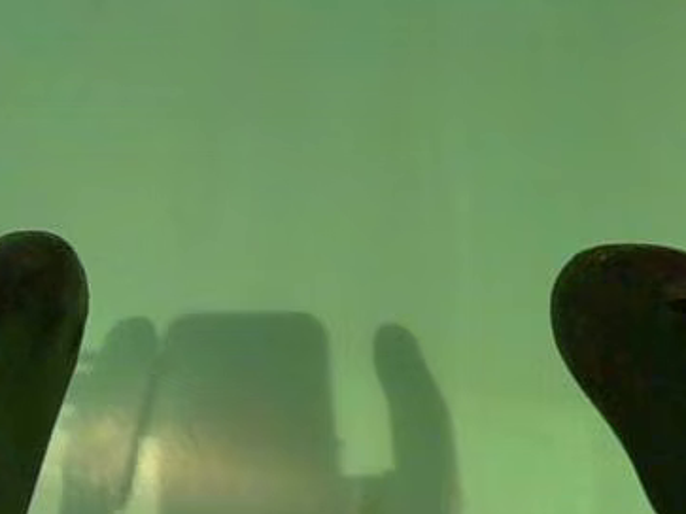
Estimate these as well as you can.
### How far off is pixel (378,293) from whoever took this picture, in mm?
Approximately 245 millimetres

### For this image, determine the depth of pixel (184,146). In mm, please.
Approximately 264 millimetres

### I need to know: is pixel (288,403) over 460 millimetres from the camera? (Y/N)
N

